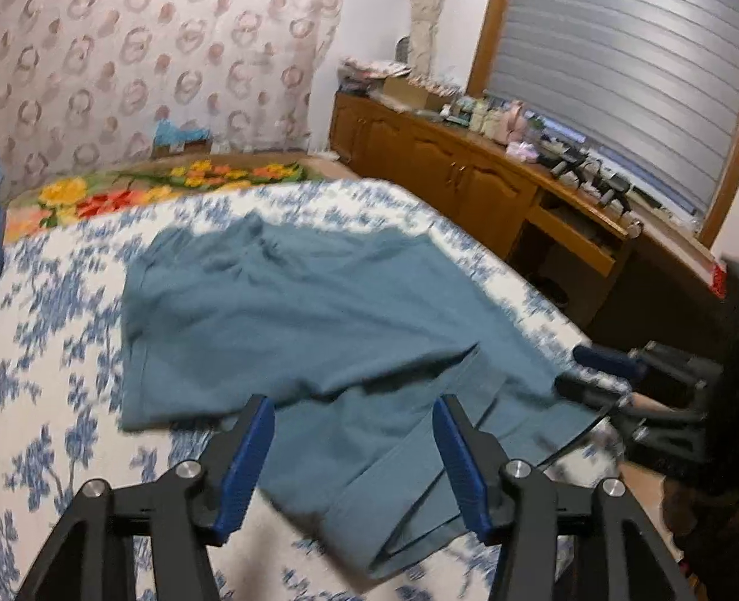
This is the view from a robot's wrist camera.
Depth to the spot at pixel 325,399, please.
200 mm.

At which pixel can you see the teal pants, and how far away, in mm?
303,322, 234 mm

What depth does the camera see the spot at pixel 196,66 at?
1393 mm.

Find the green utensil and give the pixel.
No green utensil in this image.

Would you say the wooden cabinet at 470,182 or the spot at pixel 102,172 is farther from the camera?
The wooden cabinet at 470,182.

